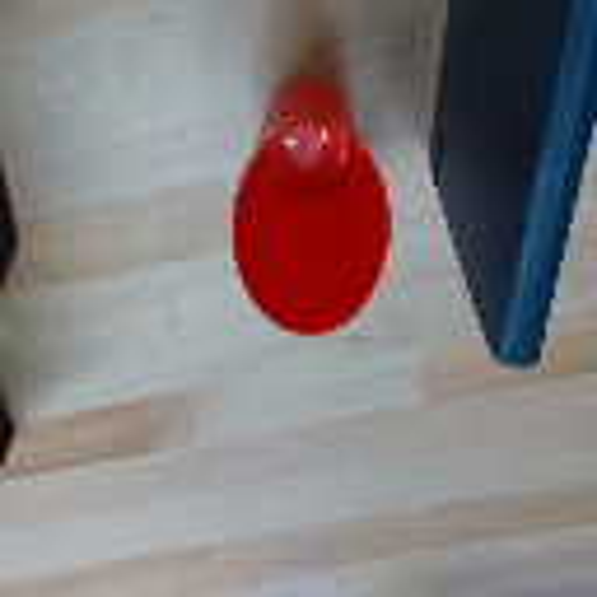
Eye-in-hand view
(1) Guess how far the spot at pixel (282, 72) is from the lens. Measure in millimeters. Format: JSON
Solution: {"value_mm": 331}
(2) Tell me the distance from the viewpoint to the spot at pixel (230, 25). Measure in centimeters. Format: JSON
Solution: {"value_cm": 32.1}
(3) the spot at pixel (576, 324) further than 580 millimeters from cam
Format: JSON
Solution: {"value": false}
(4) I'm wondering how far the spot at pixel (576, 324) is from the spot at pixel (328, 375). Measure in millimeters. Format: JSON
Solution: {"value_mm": 172}
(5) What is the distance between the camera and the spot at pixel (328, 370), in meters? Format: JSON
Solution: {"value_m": 0.411}
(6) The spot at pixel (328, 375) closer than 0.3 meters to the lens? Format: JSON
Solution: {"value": false}
